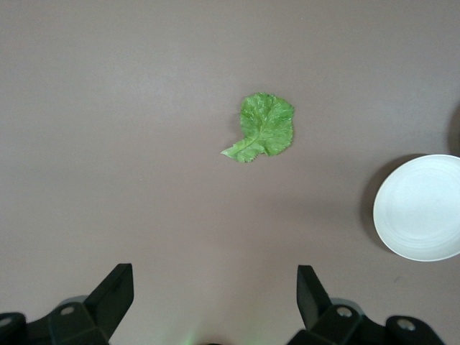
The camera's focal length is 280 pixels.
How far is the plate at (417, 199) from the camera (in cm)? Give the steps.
Physical size ≈ 21.9 cm
Edge pixels: (416, 158), (416, 260)
Size in the image = 260 − 158 = 102 px
Distance from the camera = focal length × physical size / size in the image = 280 × 21.9 / 102 = 60.1 cm
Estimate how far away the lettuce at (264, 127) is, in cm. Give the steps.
Physical size ≈ 14.4 cm
Edge pixels: (250, 161), (278, 97)
Size in the image = √((278 − 250)² + (161 − 97)²) = 70 px
Distance from the camera = focal length × physical size / size in the image = 280 × 14.4 / 70 = 57.6 cm
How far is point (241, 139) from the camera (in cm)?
59.4
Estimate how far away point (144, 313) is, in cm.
70.2
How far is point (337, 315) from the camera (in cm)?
10.2
